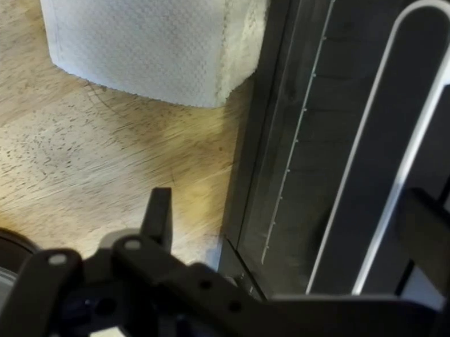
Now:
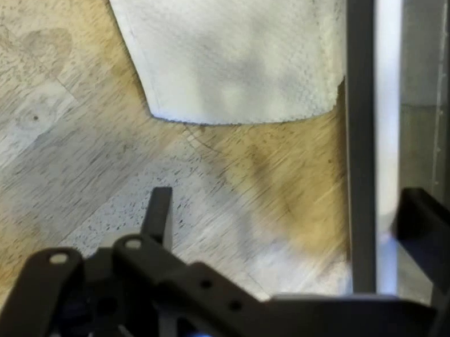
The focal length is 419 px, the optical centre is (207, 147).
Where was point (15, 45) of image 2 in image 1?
out of view
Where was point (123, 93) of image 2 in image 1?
[33, 37]
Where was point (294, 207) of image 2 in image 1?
[178, 178]
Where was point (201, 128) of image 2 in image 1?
[102, 87]
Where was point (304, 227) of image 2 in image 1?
[184, 198]
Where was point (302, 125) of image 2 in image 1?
[201, 111]
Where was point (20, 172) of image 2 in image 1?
out of view
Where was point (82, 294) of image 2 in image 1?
on the gripper
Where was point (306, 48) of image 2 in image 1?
[209, 46]
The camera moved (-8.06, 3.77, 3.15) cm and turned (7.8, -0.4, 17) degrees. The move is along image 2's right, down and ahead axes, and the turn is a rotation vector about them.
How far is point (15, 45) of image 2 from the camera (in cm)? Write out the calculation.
Same point in image 1: out of view, so can't triangulate
Depth ≈ 25.4 cm
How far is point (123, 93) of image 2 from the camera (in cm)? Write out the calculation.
Same point in image 1: (33, 37)
Lens distortion: small
With the camera's turn undone = (33, 37) rotated by (-7.8, 0.4, -17) degrees = (24, 149)
Shift in x = 24 - 123 = -99 px
Pixels from centre = 24 - 207 = -183 px
Depth = (focal length * move right - pixels from centre * move ahead) / shift = (419 * (-8.06) - (-183) * 3.15) / (-99) = (-3377.14 - (-576.45)) / (-99) = -2800.69 / (-99) = 28.3 cm
